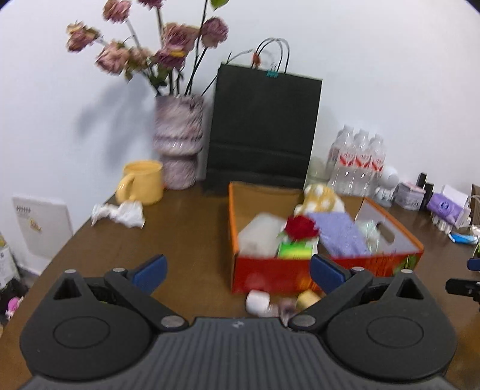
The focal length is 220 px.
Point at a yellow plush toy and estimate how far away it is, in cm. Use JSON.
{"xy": [320, 198], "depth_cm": 41.6}
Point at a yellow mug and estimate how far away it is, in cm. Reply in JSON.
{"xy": [142, 182], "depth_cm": 45.5}
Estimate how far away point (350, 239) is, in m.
0.358
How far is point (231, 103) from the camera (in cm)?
49.4
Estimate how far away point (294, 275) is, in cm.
26.6
